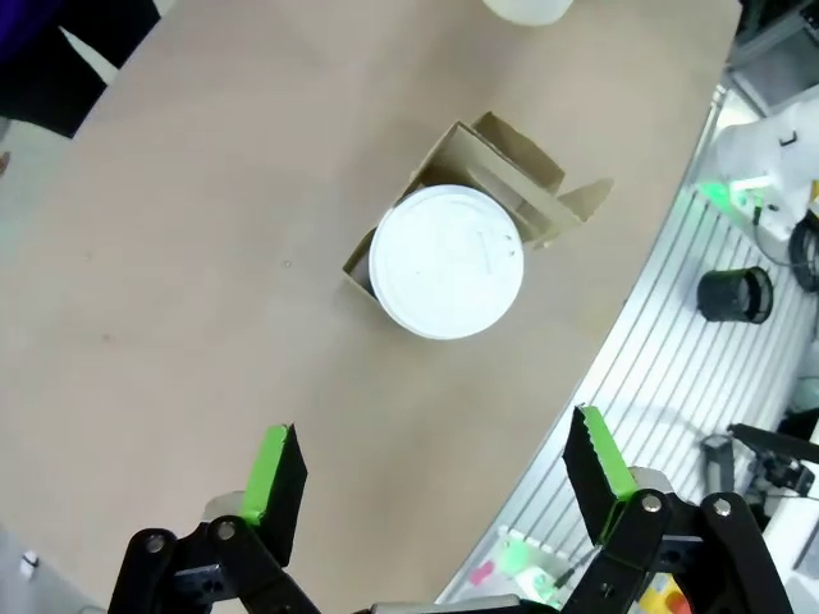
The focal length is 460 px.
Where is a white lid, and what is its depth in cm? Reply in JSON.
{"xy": [448, 248], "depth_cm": 26.6}
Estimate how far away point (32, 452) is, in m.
0.395
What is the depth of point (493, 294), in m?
0.270
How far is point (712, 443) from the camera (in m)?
0.609
